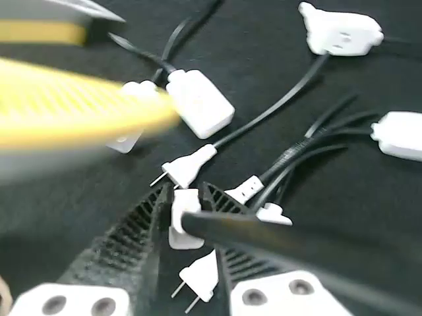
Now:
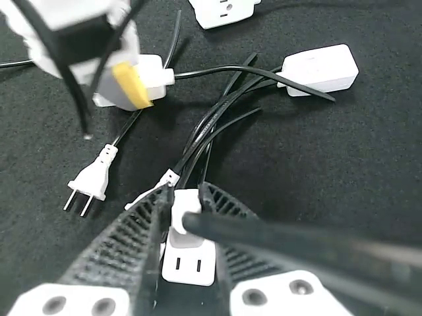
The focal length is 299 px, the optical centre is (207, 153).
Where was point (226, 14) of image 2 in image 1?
[339, 46]
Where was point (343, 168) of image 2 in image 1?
[415, 226]
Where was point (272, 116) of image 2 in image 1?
[358, 155]
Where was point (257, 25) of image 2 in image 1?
[363, 63]
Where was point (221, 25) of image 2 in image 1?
[331, 54]
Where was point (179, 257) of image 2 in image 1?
hidden
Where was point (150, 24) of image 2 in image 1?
[261, 33]
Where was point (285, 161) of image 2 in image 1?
[361, 202]
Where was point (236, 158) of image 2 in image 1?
[314, 185]
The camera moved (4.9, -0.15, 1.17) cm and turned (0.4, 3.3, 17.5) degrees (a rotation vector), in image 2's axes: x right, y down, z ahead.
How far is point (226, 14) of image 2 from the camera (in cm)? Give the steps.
Same point in image 1: (339, 46)
Lens distortion: small
Without the rotation = (339, 46) rotated by (-0.4, -3.3, -17.5) degrees = (282, 19)
Disparity in x = 282 - 226 = 56 px
Pixels from centre = 282 - 207 = 75 px
Depth = (focal length · move right - pixels from centre · move ahead) / disparity = (299 · 4.9 - 75 · 1.17) / 56 = (1465.1 - 87.75) / 56 = 1377.35 / 56 = 24.6 cm
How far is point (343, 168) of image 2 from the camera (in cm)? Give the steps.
Same point in image 1: (415, 226)
Lens distortion: small
Without the rotation = (415, 226) rotated by (-0.4, -3.3, -17.5) degrees = (403, 164)
Disparity in x = 403 - 343 = 60 px
Pixels from centre = 403 - 207 = 196 px
Depth = (focal length · move right - pixels from centre · move ahead) / disparity = (299 · 4.9 - 196 · 1.17) / 60 = (1465.1 - 229.32) / 60 = 1235.78 / 60 = 20.6 cm
